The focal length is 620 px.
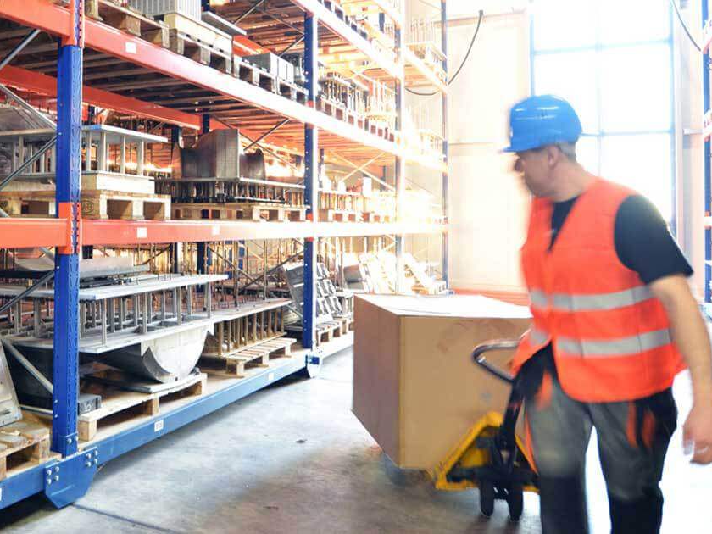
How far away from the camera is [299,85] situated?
7.83m

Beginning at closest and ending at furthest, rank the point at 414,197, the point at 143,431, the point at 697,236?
the point at 143,431 < the point at 414,197 < the point at 697,236

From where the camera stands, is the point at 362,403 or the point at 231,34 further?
the point at 231,34

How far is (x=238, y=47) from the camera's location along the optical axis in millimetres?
8657

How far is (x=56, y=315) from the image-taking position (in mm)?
4077

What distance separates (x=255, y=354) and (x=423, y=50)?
1031cm

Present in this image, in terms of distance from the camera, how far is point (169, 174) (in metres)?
9.05

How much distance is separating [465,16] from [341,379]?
13.9 m

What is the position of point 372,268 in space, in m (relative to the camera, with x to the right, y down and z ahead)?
(0.31, 0.02, 11.80)

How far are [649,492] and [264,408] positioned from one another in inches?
187

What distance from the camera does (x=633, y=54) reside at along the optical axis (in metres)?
16.9

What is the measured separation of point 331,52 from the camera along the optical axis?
10266 mm

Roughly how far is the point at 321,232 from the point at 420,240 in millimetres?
10846

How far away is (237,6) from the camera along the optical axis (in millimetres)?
8136

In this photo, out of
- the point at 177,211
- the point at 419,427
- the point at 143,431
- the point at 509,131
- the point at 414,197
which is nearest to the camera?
the point at 509,131

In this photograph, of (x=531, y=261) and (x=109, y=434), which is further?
(x=109, y=434)

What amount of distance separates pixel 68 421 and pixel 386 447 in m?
2.17

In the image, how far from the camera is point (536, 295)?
2612mm

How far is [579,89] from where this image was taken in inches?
688

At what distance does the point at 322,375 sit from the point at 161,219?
11.8ft

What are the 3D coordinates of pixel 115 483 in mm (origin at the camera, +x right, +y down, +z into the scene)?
(-1788, 1611, 4533)

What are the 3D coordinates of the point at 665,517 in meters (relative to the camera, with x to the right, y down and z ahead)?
(2.03, 1.65, 4.12)

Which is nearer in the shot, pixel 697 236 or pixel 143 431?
pixel 143 431
